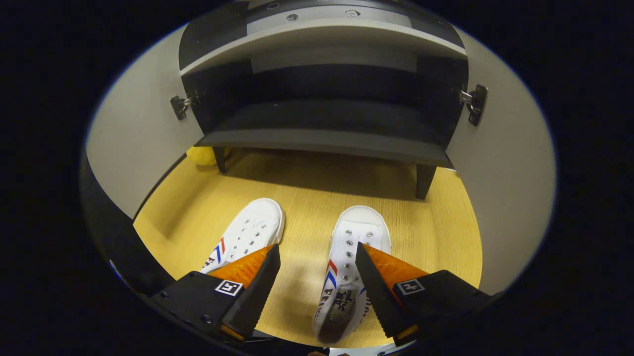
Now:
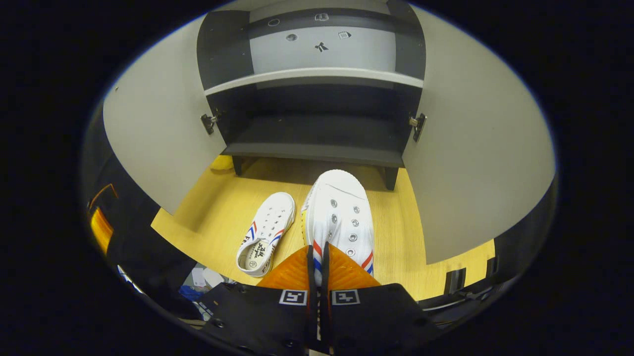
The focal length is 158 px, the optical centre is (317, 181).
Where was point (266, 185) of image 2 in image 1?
[252, 187]
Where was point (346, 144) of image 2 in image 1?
[363, 130]
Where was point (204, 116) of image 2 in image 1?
[175, 99]
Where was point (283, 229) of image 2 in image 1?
hidden
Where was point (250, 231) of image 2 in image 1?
[215, 251]
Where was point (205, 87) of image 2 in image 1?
[181, 66]
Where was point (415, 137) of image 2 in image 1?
[473, 119]
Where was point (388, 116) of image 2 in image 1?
[413, 104]
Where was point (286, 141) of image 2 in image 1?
[275, 126]
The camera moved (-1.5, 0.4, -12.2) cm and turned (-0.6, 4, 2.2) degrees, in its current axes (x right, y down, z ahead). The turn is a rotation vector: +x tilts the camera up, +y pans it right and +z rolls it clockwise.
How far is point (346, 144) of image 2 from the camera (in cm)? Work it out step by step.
Match in image 1: (363, 130)
Lens distortion: too large to triangulate
Depth by eye ~ 33.9 cm
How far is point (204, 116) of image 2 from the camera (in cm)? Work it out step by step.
Match in image 1: (175, 99)
Lens distortion: too large to triangulate
Depth by eye ~ 25.5 cm
